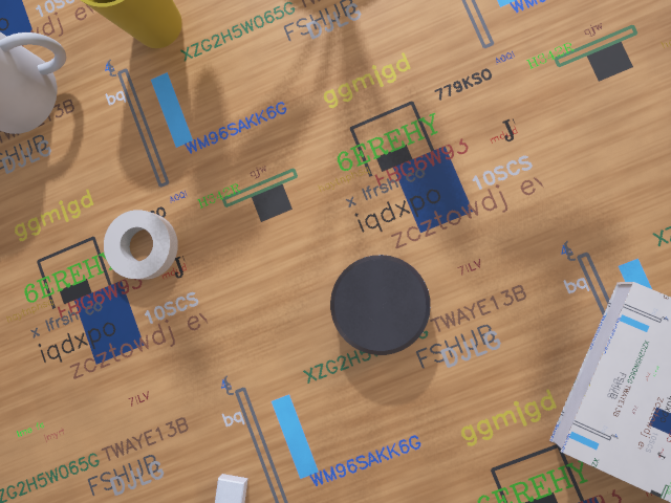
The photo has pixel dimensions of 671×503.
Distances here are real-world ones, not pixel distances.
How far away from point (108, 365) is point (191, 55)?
307 millimetres

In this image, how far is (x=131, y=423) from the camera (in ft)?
1.715

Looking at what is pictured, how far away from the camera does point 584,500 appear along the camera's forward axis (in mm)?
475

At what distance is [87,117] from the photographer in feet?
1.800

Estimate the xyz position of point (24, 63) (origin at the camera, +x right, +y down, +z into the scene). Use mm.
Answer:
(-282, -171, 508)

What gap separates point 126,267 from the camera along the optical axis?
1.686 ft

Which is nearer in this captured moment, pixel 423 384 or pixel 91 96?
pixel 423 384

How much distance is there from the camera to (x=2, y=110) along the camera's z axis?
1.655 feet

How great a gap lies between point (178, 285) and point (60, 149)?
0.182 m

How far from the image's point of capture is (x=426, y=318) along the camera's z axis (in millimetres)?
467

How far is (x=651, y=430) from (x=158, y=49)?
55.0cm

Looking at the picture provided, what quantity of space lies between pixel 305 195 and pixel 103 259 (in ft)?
0.672

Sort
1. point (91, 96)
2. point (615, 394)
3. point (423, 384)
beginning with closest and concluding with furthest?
point (615, 394)
point (423, 384)
point (91, 96)

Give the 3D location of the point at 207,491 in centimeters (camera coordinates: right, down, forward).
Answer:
(-11.7, 22.0, 51.1)

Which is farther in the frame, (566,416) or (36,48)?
(36,48)

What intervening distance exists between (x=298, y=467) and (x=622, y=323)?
30.2 centimetres

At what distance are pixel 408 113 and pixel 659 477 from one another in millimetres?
365

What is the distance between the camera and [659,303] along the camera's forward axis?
44.8cm

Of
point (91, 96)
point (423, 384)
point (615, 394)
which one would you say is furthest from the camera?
point (91, 96)

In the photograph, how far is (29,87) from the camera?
1.690 feet

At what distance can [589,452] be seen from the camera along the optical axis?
1.462 ft

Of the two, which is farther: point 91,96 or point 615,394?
point 91,96

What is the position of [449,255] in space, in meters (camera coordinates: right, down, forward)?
(0.102, 0.003, 0.502)
